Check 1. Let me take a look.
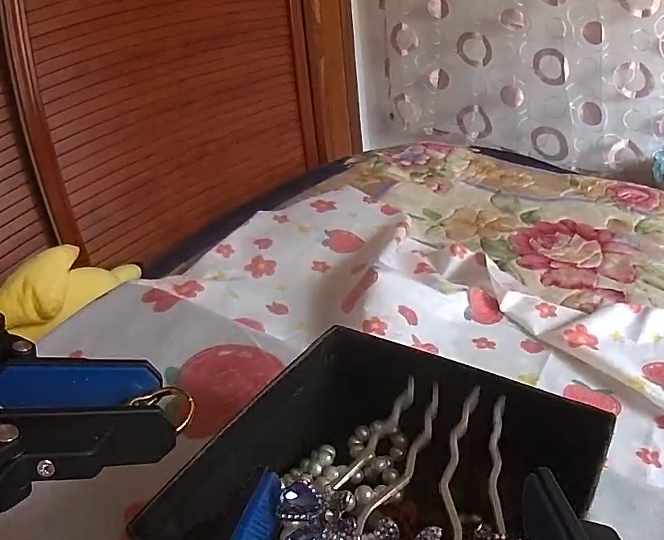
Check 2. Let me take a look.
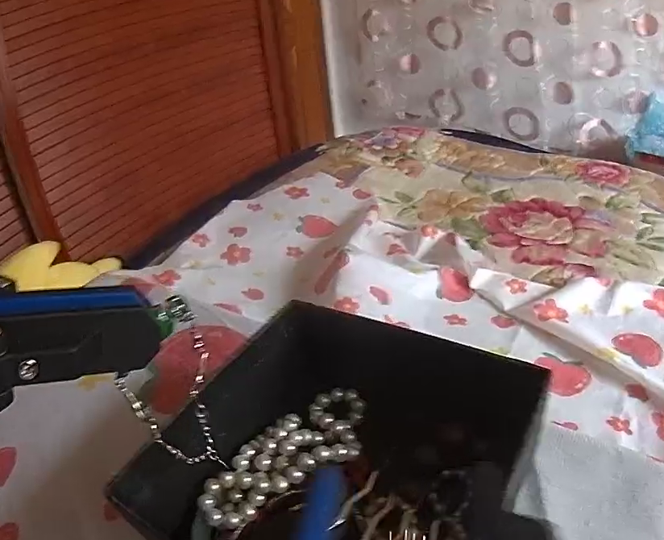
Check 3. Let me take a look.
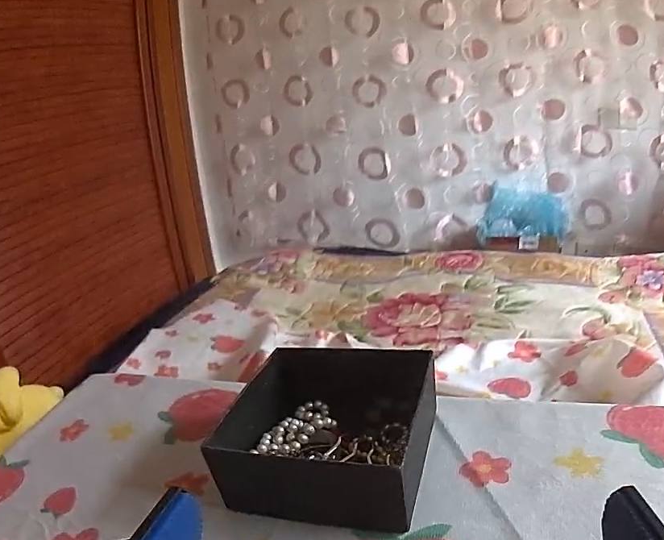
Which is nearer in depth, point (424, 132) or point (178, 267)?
Point (178, 267).
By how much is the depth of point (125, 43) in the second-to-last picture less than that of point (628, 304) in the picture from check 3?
19.8 cm.
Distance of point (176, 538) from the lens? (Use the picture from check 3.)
9.2 cm.
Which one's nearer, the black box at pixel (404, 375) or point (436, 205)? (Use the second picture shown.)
The black box at pixel (404, 375).
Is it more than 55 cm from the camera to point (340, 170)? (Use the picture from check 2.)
Yes.
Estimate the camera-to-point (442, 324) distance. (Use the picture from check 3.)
112.3 cm.
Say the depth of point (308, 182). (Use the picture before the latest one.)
111.3 cm.
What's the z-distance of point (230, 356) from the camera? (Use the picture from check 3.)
104.2 cm.
